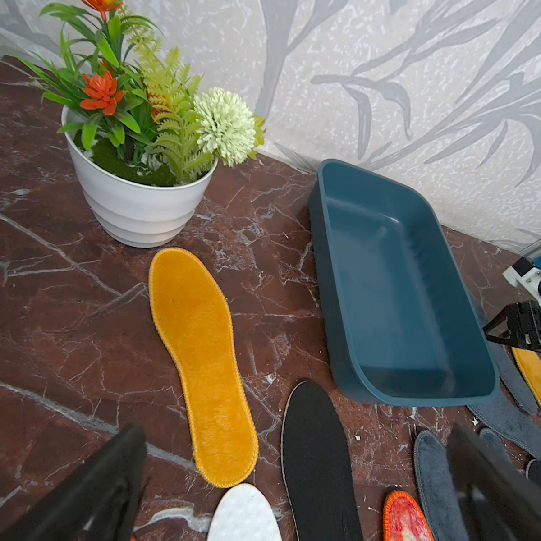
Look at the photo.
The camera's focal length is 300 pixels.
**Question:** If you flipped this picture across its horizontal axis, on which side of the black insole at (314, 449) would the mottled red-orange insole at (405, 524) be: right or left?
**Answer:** right

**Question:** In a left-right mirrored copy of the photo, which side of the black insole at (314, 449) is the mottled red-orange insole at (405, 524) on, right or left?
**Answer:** left

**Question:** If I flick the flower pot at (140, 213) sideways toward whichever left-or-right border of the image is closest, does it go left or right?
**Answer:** left

